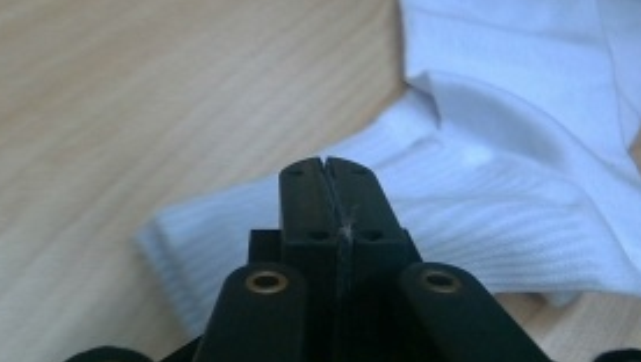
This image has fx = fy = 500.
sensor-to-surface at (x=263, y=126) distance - 18.0 centimetres
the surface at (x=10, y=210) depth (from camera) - 14.7 centimetres
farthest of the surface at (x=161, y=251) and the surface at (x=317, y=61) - the surface at (x=317, y=61)
